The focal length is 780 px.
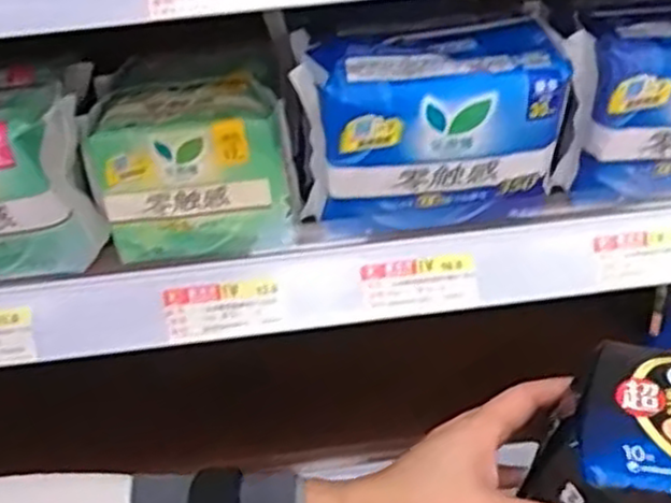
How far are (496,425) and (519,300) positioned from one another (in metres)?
0.077

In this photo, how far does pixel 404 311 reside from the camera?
1.435 feet

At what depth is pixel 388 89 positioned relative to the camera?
14.98 inches

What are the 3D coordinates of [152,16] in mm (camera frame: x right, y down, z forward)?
(-80, -103, 340)

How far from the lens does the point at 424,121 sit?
0.386 m

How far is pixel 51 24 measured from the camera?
336 millimetres

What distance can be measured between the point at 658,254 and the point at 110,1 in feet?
1.057

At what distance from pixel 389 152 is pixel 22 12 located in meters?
0.183

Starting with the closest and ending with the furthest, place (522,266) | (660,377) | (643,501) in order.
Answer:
(643,501)
(660,377)
(522,266)

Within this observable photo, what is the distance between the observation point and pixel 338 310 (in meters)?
0.437

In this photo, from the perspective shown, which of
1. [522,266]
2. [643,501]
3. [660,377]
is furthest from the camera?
[522,266]

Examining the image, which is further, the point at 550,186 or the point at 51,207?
the point at 550,186

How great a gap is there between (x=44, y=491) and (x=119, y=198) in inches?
6.10

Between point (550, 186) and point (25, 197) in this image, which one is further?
point (550, 186)

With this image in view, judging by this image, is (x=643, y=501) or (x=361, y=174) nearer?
(x=643, y=501)

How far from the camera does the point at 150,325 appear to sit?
0.431 meters

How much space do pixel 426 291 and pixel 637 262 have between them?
0.404ft

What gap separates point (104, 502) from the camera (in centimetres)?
38.3

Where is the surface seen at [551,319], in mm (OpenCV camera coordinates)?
(195, 62, 705)

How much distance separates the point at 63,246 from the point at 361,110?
0.180 meters

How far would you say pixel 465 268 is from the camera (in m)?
0.437

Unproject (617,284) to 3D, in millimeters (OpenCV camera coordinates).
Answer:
(162, 19, 448)

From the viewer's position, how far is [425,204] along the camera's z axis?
0.428 meters
